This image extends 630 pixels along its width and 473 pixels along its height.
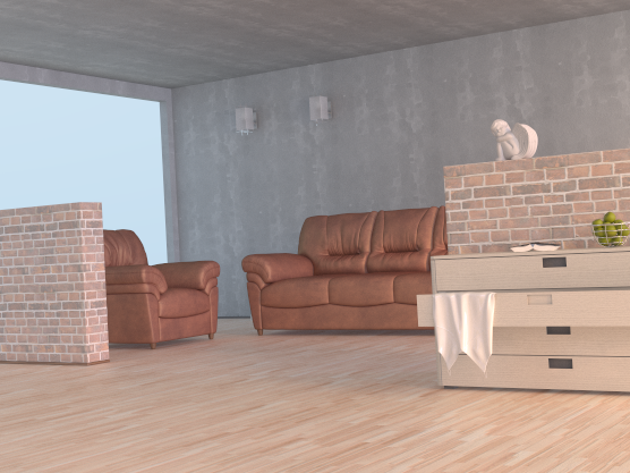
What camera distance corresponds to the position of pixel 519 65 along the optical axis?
342 inches

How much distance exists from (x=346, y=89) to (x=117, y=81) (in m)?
2.33

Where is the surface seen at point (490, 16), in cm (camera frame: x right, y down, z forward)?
(141, -178, 813)

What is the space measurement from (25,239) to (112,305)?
3.21 ft

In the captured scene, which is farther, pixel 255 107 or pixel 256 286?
pixel 255 107

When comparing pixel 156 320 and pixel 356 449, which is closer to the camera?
pixel 356 449

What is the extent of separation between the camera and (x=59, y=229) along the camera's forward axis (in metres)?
6.57

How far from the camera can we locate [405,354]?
618 cm

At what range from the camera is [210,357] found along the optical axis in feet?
21.5

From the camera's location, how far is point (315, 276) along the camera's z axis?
7943mm

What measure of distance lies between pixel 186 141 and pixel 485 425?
7.45 m

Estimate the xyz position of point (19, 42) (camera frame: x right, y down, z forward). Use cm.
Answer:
(-240, -157, 807)

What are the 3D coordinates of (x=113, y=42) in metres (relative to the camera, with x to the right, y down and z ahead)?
(-1.67, -1.61, 8.28)

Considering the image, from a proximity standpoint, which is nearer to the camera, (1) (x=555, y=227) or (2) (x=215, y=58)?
(1) (x=555, y=227)

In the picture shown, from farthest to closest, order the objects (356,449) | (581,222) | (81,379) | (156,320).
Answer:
(156,320)
(81,379)
(581,222)
(356,449)

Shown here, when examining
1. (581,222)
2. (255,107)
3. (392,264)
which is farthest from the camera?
(255,107)

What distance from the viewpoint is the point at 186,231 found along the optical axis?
35.1ft

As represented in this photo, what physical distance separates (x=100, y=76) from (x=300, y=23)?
270 cm

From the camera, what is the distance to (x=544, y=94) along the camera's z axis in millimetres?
8583

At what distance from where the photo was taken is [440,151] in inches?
359

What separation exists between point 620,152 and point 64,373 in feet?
11.4

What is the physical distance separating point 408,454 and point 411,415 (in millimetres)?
727

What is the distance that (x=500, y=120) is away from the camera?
5.03 meters
